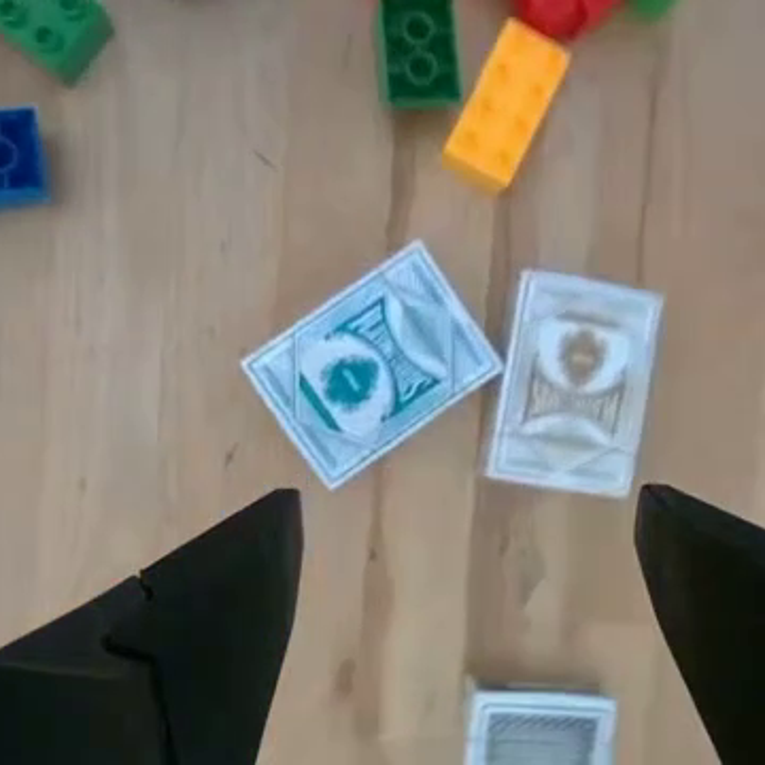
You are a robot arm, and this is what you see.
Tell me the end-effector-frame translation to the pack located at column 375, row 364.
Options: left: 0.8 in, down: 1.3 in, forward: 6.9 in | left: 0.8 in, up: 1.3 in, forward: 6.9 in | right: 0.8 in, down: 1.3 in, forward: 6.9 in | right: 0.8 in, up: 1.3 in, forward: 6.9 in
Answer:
left: 0.8 in, down: 1.3 in, forward: 6.9 in
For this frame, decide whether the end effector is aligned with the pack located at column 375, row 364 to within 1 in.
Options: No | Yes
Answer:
No
